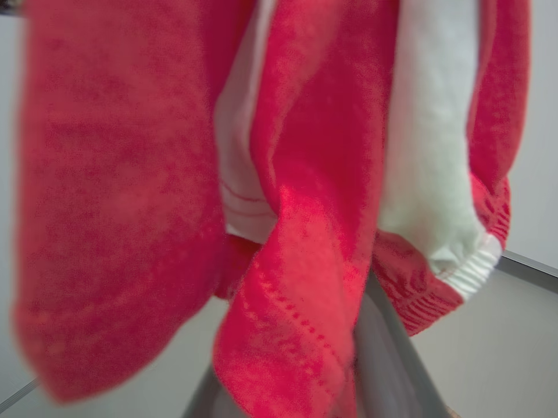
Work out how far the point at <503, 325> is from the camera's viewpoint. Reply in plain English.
Looks like 51.6 cm.
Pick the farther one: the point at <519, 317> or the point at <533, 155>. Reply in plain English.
It would be the point at <519, 317>.
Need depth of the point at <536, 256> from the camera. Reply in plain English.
The depth is 51.4 cm.
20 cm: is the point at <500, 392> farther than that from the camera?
Yes.
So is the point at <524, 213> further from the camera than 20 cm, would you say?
Yes.
